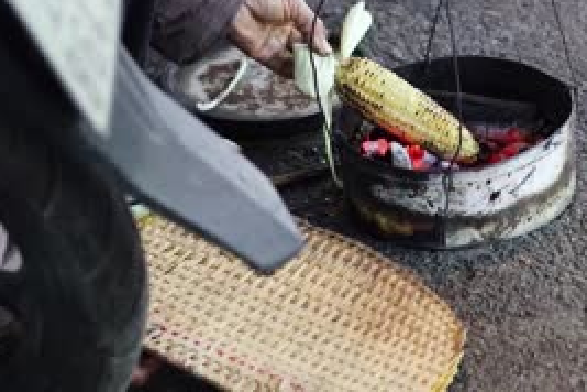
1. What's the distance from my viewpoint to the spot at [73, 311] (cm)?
160.8 cm
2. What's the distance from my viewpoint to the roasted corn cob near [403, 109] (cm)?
217.8 cm
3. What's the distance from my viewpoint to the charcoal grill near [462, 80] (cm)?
235.2 cm
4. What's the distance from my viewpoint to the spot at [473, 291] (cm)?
221.1 cm
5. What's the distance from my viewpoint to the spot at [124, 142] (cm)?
151.4 cm
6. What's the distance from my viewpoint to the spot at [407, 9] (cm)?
267.4 cm
